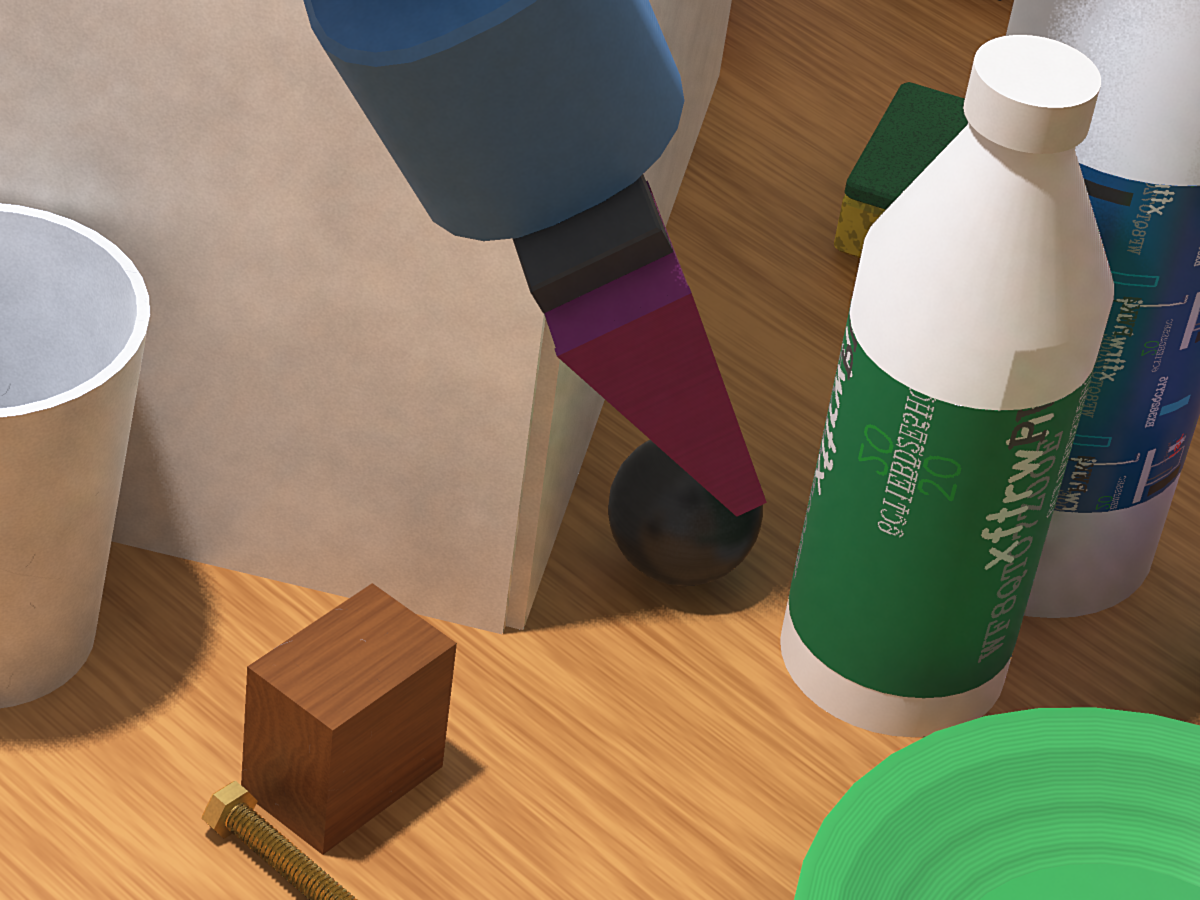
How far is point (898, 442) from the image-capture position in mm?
745

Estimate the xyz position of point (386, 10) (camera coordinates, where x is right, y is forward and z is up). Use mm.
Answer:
(-30, 429, 62)

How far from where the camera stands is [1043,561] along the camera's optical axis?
2.733 feet

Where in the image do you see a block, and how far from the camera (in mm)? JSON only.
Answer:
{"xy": [346, 717], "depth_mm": 726}

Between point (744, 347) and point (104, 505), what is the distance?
0.809 feet

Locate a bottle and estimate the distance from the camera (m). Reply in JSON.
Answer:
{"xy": [954, 408], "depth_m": 0.731}

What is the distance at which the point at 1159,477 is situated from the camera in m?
0.82

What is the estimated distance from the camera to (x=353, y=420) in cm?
78.1

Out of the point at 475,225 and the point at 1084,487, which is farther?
the point at 1084,487

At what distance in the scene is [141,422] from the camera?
31.40 inches

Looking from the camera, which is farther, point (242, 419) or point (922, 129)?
point (922, 129)

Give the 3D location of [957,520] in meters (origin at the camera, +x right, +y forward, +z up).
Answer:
(0.089, 0.754, -0.018)

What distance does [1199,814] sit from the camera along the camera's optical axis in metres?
0.78

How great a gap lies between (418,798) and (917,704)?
0.14 meters

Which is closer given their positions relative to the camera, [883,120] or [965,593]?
[965,593]

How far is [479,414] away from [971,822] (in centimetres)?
16.3

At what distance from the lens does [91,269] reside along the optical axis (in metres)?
0.75

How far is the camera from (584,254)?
445 mm

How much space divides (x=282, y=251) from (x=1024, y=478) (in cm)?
19.3
